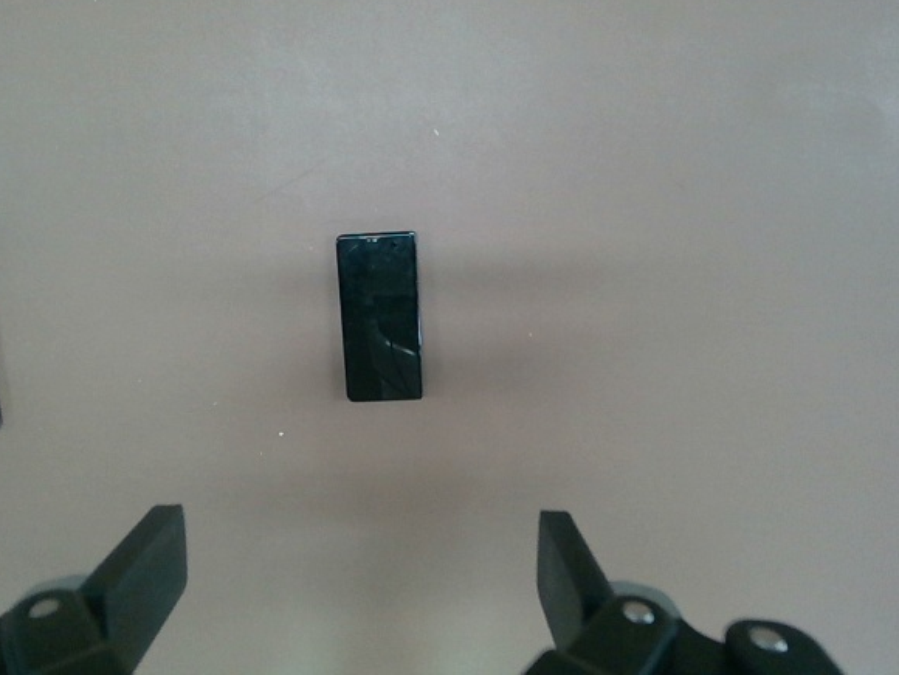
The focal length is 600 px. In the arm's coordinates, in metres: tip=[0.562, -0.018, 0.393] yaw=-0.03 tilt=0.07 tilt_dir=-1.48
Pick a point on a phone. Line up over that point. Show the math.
Phone: pixel (377, 263)
Where the gripper would land: (386, 292)
Offset right in the picture: about -0.008 m
Offset up in the picture: about 0.027 m
Picture right, in the arm's axes = (cos(yaw), sin(yaw)) = (cos(-0.03), sin(-0.03)) = (1.000, -0.030)
Picture up, in the arm's axes = (-sin(yaw), cos(yaw)) = (0.030, 1.000)
Move = offset right * picture right + offset up * picture up = -0.008 * (1.000, -0.030) + 0.027 * (0.030, 1.000) = (-0.007, 0.027) m
New position = tip + move = (0.562, -0.018) + (-0.007, 0.027) = (0.555, 0.009) m
Distance to move = sqrt((-0.007)^2 + 0.027^2) = 0.028 m
Lined up before the move (within 0.02 m)? 0.028 >= 0.02, so no
